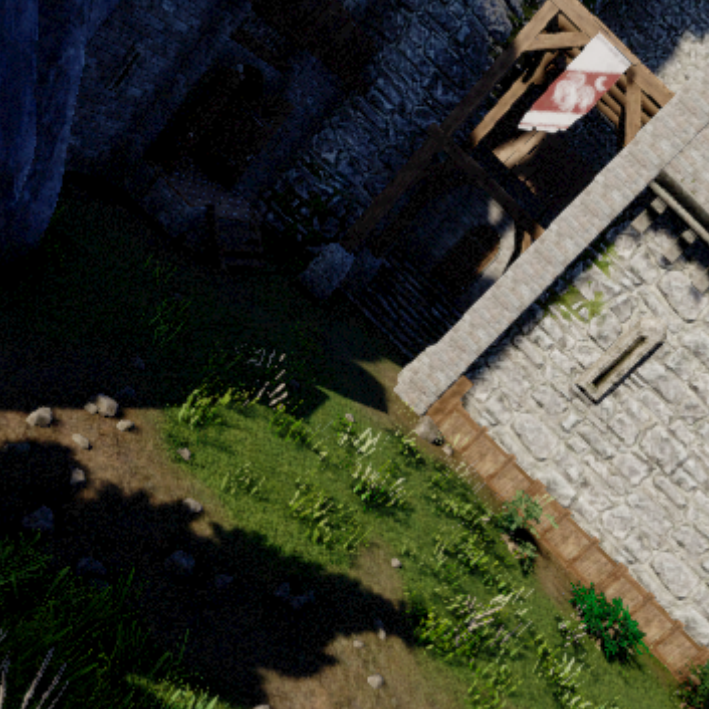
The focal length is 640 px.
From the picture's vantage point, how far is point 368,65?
18.4 meters

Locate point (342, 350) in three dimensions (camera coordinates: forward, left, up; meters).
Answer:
(16.15, 0.16, 0.07)

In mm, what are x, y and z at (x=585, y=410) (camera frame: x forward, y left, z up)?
(15365, -5865, -1424)

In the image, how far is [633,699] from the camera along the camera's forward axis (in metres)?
12.6

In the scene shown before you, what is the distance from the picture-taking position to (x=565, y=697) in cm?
1080

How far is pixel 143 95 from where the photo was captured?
13383 millimetres

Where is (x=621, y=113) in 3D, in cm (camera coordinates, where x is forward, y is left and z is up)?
(1725, -757, 676)

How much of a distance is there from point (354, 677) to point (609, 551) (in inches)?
392

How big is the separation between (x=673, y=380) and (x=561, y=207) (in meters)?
7.54

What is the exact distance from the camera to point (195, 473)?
8.95 meters

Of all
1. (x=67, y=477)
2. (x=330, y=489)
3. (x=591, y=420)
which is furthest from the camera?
(x=591, y=420)

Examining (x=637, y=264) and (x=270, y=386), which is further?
(x=637, y=264)

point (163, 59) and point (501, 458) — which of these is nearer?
point (163, 59)

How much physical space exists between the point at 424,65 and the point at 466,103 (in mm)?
2723

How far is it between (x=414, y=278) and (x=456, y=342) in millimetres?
6627

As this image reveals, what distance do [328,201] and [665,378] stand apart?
36.0ft

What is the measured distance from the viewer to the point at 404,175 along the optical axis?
664 inches

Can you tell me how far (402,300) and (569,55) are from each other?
8694 millimetres

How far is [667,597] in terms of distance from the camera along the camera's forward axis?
15.1 meters

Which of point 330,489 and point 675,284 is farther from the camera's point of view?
point 675,284

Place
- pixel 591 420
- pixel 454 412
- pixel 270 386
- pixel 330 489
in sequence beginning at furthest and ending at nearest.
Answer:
pixel 454 412 > pixel 591 420 > pixel 270 386 > pixel 330 489

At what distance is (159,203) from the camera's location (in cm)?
1445

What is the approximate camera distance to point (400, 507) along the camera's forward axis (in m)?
11.9
